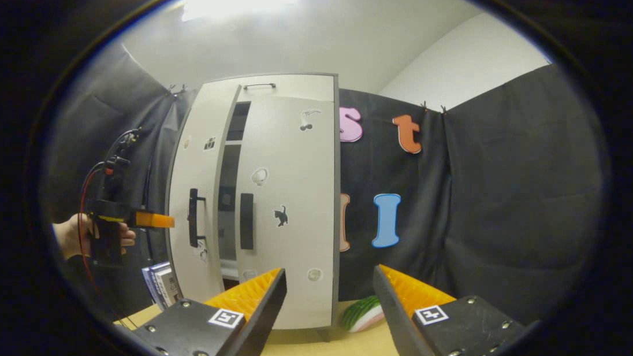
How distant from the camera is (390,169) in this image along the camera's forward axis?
0.905 meters

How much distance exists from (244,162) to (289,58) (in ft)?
6.657

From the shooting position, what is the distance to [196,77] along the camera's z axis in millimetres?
1745

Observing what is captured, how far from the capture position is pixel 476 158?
2.486ft

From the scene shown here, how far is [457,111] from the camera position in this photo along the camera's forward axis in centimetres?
91.2

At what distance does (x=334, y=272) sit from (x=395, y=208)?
0.573m

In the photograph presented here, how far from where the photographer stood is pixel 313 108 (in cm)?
53.9

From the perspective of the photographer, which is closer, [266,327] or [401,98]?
[266,327]

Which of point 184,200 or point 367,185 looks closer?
point 184,200

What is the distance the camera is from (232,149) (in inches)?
21.14

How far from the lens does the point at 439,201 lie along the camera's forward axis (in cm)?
90.6

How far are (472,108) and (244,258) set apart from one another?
1.440m

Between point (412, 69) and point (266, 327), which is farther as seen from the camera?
point (412, 69)

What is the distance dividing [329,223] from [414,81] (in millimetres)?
1988

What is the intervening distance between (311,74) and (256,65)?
1.843 metres

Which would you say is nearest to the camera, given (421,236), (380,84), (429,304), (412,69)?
(429,304)

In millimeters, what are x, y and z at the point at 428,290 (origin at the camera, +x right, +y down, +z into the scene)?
(72, 82, 82)

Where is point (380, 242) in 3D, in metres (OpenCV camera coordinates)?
(0.320, 0.364, 0.836)

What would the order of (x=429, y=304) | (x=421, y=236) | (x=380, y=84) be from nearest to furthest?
(x=429, y=304), (x=421, y=236), (x=380, y=84)

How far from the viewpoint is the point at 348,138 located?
35.08 inches

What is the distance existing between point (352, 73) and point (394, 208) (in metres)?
2.090

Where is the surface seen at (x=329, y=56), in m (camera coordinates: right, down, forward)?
(0.124, -1.637, 1.751)

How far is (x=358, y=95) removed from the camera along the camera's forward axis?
3.253 ft
